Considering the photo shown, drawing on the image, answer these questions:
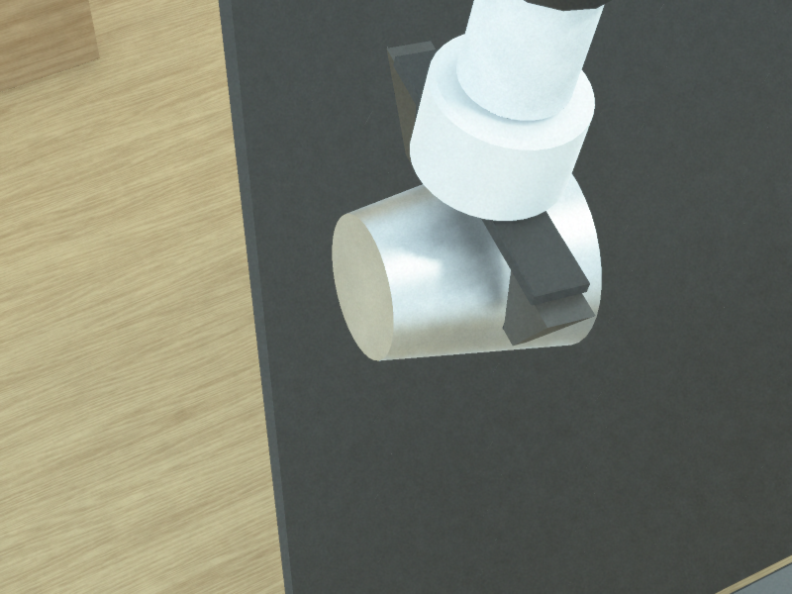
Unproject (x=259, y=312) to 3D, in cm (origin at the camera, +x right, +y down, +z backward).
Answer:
(-9.1, 1.0, -108.2)

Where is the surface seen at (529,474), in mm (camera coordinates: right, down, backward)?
(116, 155, -1415)

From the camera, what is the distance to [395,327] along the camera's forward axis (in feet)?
2.052

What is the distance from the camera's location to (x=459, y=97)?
57.5 cm

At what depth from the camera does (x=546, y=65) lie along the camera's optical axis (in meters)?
0.549

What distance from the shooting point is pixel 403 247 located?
62.4 centimetres

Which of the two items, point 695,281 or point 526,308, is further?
point 695,281

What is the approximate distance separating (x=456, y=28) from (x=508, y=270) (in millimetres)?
369

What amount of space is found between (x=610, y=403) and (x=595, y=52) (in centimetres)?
43.0

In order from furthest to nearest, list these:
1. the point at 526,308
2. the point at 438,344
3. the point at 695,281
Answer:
1. the point at 695,281
2. the point at 438,344
3. the point at 526,308

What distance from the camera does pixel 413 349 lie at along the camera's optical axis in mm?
639

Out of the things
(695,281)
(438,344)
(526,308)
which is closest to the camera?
(526,308)

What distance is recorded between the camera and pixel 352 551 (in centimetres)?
136.0

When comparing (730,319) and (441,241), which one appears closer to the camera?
(441,241)

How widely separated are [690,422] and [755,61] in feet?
1.484

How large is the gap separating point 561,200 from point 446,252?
52 millimetres

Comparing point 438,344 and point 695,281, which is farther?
point 695,281

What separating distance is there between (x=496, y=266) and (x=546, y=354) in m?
0.664

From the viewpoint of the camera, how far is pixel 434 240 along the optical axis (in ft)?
2.055

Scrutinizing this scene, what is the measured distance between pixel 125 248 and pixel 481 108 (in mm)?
1643

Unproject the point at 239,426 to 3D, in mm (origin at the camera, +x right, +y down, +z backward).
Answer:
(-192, 158, -1984)

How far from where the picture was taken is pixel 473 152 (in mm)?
572

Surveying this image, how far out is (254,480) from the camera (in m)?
1.934
